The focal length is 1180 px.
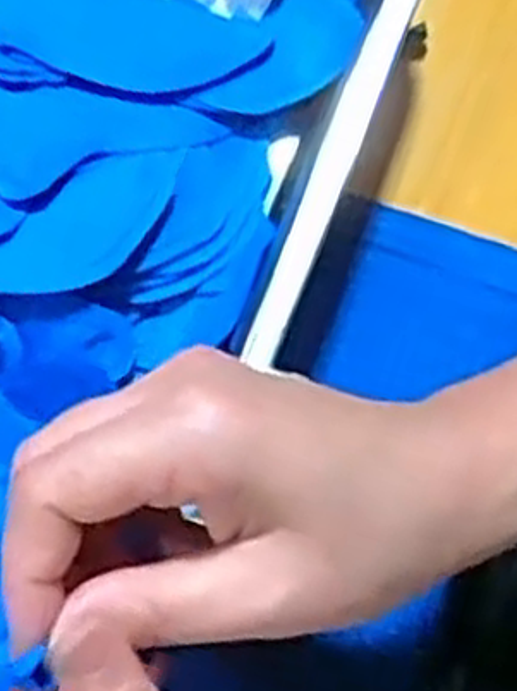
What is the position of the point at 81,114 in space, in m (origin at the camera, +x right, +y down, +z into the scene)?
(-0.060, -0.078, 0.405)

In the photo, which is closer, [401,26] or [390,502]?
[390,502]

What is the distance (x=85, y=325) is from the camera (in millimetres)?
387

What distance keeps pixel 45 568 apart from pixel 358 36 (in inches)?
9.91

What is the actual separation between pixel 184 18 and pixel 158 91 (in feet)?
0.13

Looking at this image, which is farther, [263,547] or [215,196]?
[215,196]

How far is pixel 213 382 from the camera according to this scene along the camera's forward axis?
26.6 centimetres

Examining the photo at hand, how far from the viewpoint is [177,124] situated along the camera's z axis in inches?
16.22

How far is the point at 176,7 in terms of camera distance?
43.8 cm

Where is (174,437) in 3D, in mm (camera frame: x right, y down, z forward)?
(-18, 20, 253)

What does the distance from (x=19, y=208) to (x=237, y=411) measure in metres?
0.16

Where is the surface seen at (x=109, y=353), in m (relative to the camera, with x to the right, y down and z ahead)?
(-0.049, 0.003, 0.388)

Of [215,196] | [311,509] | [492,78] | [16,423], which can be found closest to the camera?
[311,509]

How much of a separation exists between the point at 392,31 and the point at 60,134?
119 millimetres

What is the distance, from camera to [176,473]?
254 millimetres

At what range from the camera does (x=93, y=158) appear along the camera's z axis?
1.300 feet

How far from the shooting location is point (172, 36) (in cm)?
43.2

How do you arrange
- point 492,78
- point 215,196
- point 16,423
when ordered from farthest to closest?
point 492,78, point 215,196, point 16,423

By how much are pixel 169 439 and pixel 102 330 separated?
142 mm

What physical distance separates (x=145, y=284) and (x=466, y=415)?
13.9cm

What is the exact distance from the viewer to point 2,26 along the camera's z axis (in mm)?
420

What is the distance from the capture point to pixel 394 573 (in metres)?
0.27

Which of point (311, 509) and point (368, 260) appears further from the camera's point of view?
point (368, 260)
